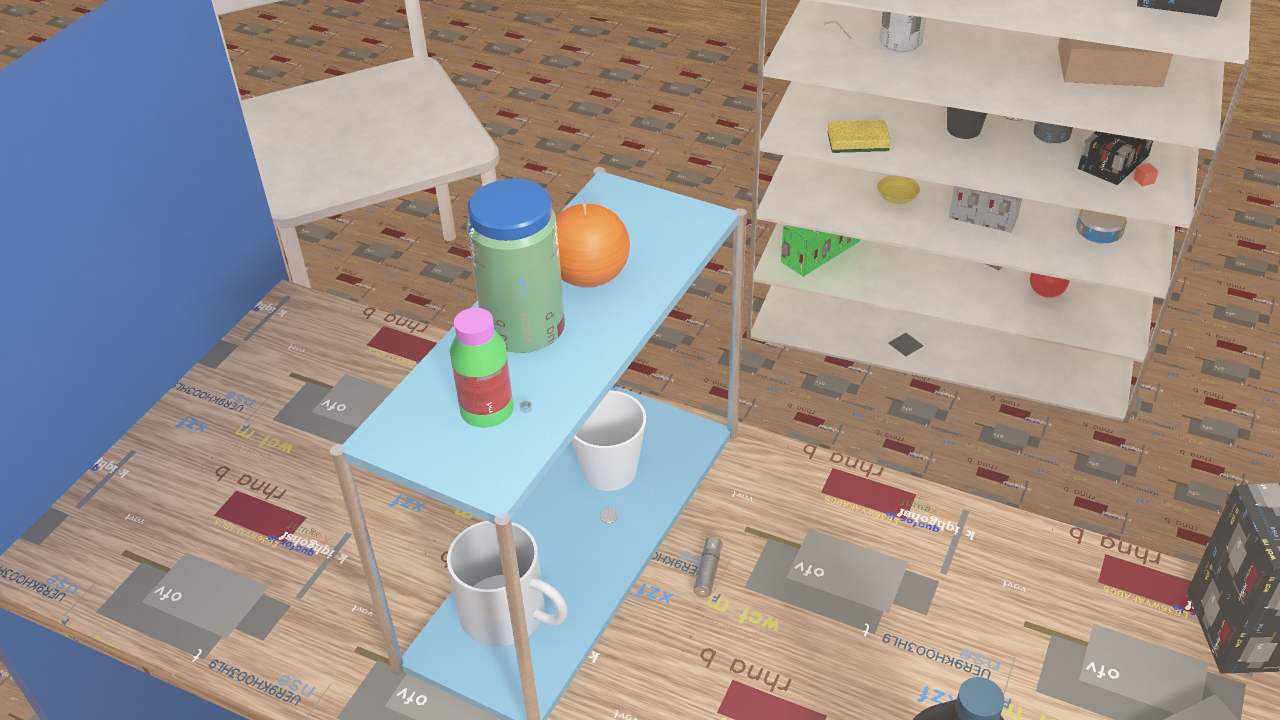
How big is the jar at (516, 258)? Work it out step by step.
Real span: about 14.8 cm
Opposite edges: (505, 179), (529, 351)
Apparent span = sqrt((529 - 505)^2 + (351 - 179)^2) = 174 px
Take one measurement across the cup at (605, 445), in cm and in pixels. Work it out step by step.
Real span: about 10.6 cm
Opposite edges: (597, 488), (617, 391)
Apparent span = sqrt((617 - 597)^2 + (488 - 391)^2) = 99 px
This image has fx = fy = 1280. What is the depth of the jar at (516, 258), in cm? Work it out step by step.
Depth = focal length * real span / apparent span = 1280 * 14.8 / 174 = 108.9 cm
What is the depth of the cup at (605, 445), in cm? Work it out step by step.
Depth = focal length * real span / apparent span = 1280 * 10.6 / 99 = 137.1 cm
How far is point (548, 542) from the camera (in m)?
1.343
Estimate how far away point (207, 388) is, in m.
1.539
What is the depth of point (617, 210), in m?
1.252
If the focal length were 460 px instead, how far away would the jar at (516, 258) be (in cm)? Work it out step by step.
Depth = focal length * real span / apparent span = 460 * 14.8 / 174 = 39.1 cm
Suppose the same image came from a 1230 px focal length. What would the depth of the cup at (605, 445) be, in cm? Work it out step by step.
Depth = focal length * real span / apparent span = 1230 * 10.6 / 99 = 131.7 cm
